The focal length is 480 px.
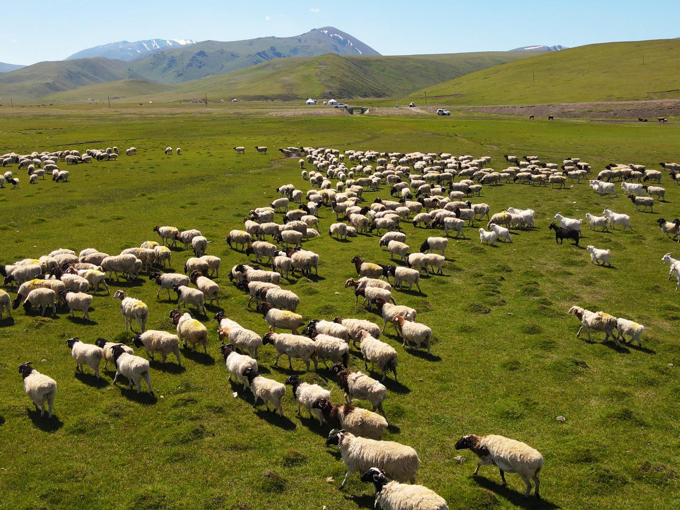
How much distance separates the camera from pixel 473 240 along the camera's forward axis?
99.6ft

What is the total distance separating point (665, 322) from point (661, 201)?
2539 cm

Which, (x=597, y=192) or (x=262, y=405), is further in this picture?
(x=597, y=192)

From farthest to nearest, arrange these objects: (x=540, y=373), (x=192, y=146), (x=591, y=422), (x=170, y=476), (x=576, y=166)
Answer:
1. (x=192, y=146)
2. (x=576, y=166)
3. (x=540, y=373)
4. (x=591, y=422)
5. (x=170, y=476)

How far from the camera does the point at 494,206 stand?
38137 millimetres

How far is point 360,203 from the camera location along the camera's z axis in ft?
125

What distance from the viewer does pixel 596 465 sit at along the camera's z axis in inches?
433

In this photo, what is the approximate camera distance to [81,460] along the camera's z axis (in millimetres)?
11234

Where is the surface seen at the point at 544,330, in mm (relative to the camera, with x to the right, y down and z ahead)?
(7662, 2819, 18079)

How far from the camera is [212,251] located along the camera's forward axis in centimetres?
2722

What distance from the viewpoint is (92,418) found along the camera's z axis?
12775 millimetres

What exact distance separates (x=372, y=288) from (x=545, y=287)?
8718 millimetres

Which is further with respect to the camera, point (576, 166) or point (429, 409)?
point (576, 166)

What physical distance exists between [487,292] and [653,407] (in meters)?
9.09

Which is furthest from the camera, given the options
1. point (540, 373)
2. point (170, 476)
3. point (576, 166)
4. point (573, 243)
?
point (576, 166)

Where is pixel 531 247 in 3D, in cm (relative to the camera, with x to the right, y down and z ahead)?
(1139, -42, 2873)

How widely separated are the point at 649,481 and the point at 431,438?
4.76 metres

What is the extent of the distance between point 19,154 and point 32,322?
57.2 metres

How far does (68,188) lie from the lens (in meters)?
44.3

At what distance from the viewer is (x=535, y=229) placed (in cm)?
3254

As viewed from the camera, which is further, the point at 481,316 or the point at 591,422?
the point at 481,316

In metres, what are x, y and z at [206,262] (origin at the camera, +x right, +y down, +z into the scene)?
(-6.25, 0.36, 22.68)

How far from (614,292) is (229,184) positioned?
34.1 m
